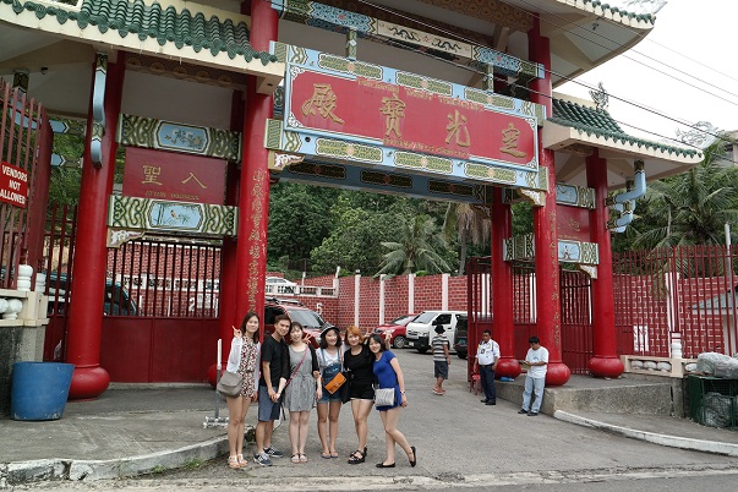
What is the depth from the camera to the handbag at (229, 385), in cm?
541.7
